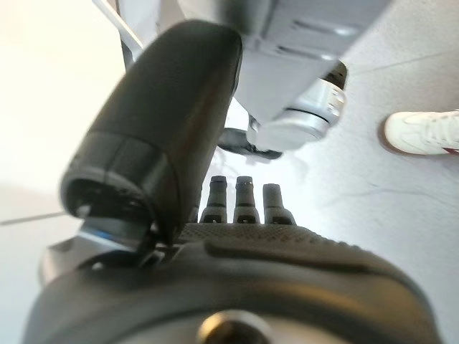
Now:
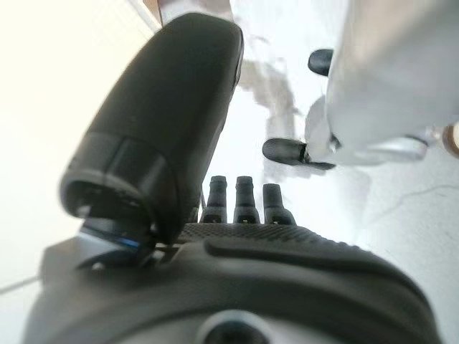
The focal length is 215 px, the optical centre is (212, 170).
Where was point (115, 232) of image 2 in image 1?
on the gripper
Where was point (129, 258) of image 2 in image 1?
on the gripper
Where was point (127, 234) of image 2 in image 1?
on the gripper
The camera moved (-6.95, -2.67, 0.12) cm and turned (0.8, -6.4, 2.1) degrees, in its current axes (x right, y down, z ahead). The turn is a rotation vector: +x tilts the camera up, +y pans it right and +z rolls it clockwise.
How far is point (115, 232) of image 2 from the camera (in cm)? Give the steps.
In image 1: it moves with the camera, so can't triangulate
Depth by eye ≈ 5.6 cm
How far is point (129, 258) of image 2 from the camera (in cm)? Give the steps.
In image 1: it moves with the camera, so can't triangulate
Depth by eye ≈ 5.5 cm
